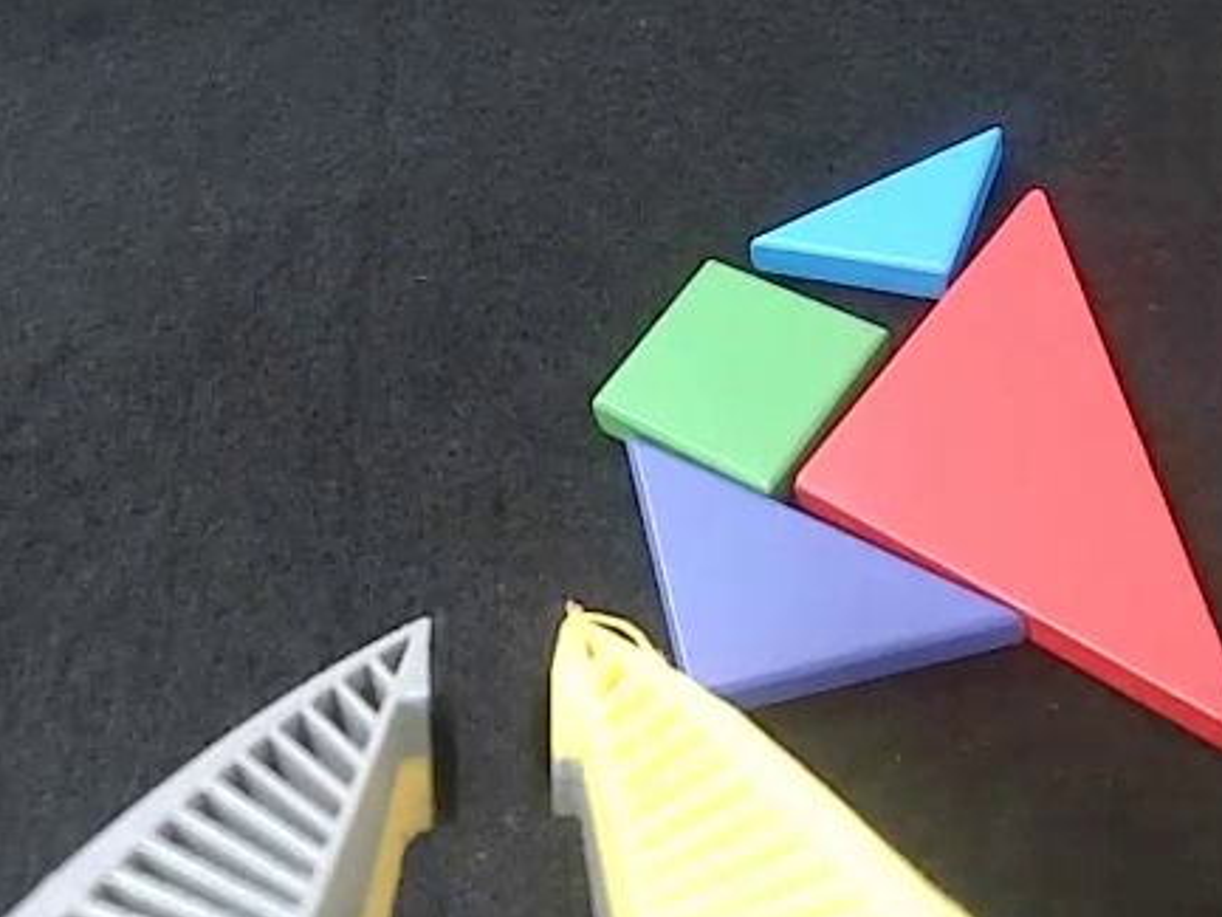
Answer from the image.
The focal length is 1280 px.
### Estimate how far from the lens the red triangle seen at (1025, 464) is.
18.8 centimetres

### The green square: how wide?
3.4 centimetres

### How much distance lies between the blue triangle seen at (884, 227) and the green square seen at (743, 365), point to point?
3.8 centimetres

